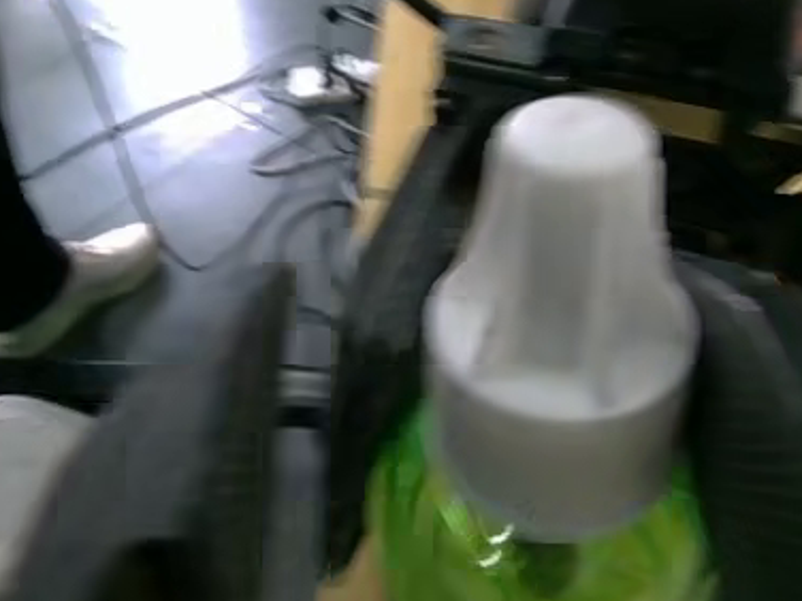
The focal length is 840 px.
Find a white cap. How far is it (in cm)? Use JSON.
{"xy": [562, 322], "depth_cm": 8.0}
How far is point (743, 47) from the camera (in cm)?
12.5
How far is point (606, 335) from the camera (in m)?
0.080
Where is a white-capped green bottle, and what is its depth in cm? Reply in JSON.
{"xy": [538, 525], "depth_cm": 8.7}
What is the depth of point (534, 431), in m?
0.080
